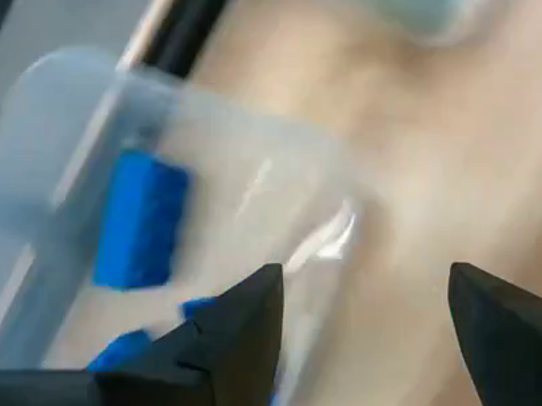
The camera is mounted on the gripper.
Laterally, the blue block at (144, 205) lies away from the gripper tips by 9.8 centimetres to the left.
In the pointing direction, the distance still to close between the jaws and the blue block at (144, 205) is 10.0 centimetres.
